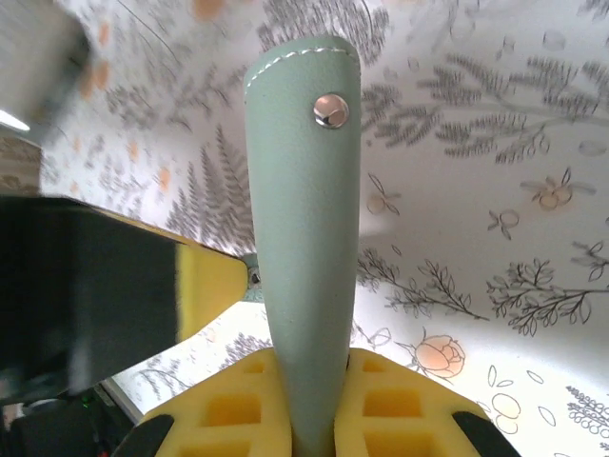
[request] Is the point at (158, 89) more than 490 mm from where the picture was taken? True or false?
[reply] False
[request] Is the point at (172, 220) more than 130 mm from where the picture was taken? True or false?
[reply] True
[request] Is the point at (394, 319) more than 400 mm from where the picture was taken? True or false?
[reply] False
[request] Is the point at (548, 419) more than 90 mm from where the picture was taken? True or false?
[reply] True
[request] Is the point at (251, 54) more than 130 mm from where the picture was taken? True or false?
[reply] True
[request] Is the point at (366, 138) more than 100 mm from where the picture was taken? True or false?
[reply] True
